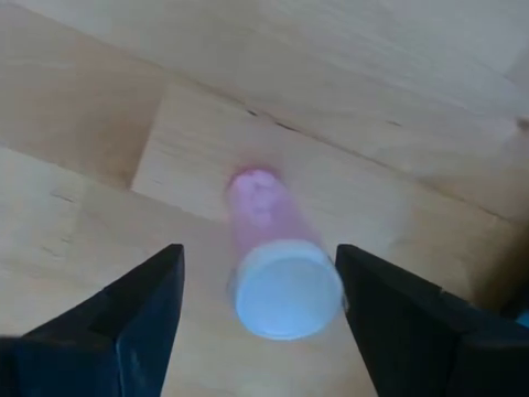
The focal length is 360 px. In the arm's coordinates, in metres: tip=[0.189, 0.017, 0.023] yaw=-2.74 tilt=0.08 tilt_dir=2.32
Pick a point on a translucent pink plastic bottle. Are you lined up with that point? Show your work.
Translucent pink plastic bottle: pixel (262, 215)
Where the gripper would land: (268, 255)
Offset right in the picture ≈ -0.002 m
Offset up in the picture ≈ 0.012 m
Picture right, in the arm's axes = (cos(yaw), sin(yaw)) = (cos(-2.74), sin(-2.74)) = (-0.920, -0.391)
Picture up, in the arm's axes = (-sin(yaw), cos(yaw)) = (0.391, -0.920)
Move = offset right × picture right + offset up × picture up = -0.002 × (-0.920, -0.391) + 0.012 × (0.391, -0.920) = (0.007, -0.010) m
New position = tip + move = (0.189, 0.017) + (0.007, -0.010) = (0.196, 0.007) m
Distance to move = √(0.007² + (-0.010)²) = 0.012 m
Lined up (within 0.02 m)? 0.012 < 0.02, so yes
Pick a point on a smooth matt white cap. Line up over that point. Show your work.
Smooth matt white cap: pixel (289, 289)
Where the gripper would land: (268, 255)
Offset right in the picture ≈ 0.001 m
Offset up in the picture ≈ 0.008 m (measured in the arm's xy plane; from this camera angle, the point appears below the landing spot)
Picture right, in the arm's axes = (cos(yaw), sin(yaw)) = (cos(-2.74), sin(-2.74)) = (-0.920, -0.391)
Picture up, in the arm's axes = (-sin(yaw), cos(yaw)) = (0.391, -0.920)
Move = offset right × picture right + offset up × picture up = 0.001 × (-0.920, -0.391) + 0.008 × (0.391, -0.920) = (0.002, -0.008) m
New position = tip + move = (0.189, 0.017) + (0.002, -0.008) = (0.191, 0.009) m
Distance to move = √(0.002² + (-0.008)²) = 0.008 m
Lined up before moving (within 0.02 m)? 0.008 < 0.02, so yes
